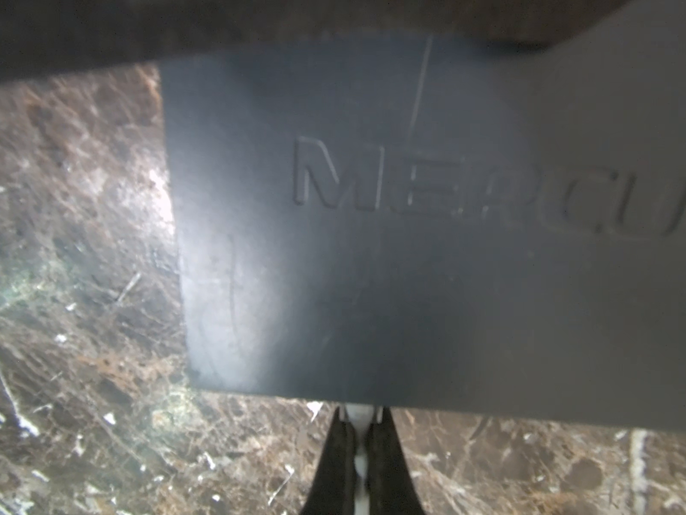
Between the point at <173, 470> and the point at <20, 280>, which is further from where the shot was taken? Answer in JSON. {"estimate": "point at <173, 470>"}
Which of the point at <88, 266> and the point at <146, 451> is at the greater distance from the camera? Answer in JSON. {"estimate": "point at <146, 451>"}
How far into the scene is the point at <29, 419>, counting from the camera (inches)? A rough figure will do. Answer in JSON. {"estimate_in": 5}
camera to the point at <660, 436> distance pls
(Unit: inches) A rough figure will do. Answer in JSON. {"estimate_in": 4}
What's the length of the vector from the point at <88, 266> to the point at <660, 436> (inches)? A rough figure will do. Answer in JSON. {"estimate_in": 8}
